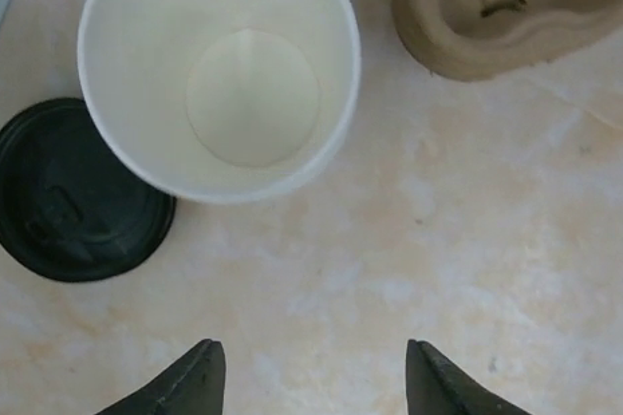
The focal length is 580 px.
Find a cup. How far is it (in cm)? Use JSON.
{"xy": [247, 106], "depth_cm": 30.7}
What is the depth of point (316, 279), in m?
0.338
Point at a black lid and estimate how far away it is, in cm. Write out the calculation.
Pixel: (77, 214)
Endpoints: (1, 130), (132, 268)
Size in pixels = √((132 − 1)² + (268 − 130)²) = 190 px
Actual size ≈ 9.3 cm
Distance from the camera = focal length × actual size ÷ size in pixels = 580 × 9.3 ÷ 190 = 28.4 cm
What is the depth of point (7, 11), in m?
0.310
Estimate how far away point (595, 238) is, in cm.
33.3
